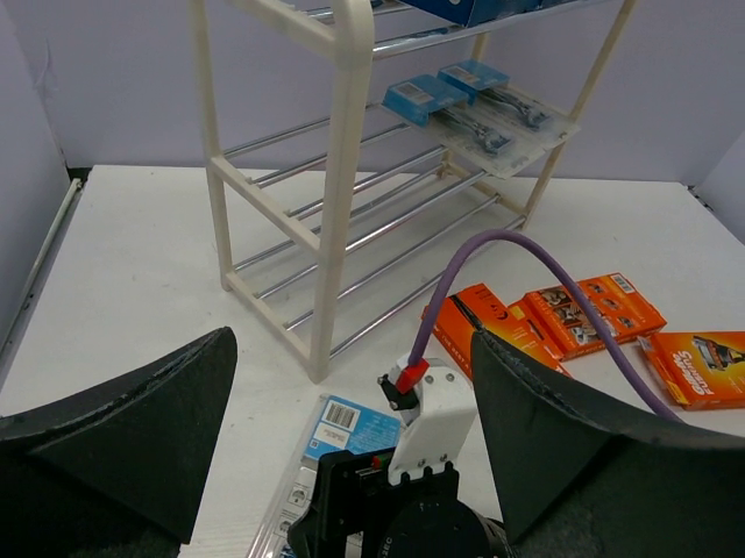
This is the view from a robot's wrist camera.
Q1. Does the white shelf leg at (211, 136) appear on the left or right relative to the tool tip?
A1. left

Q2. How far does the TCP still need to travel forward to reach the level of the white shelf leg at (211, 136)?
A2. Approx. 288 mm.

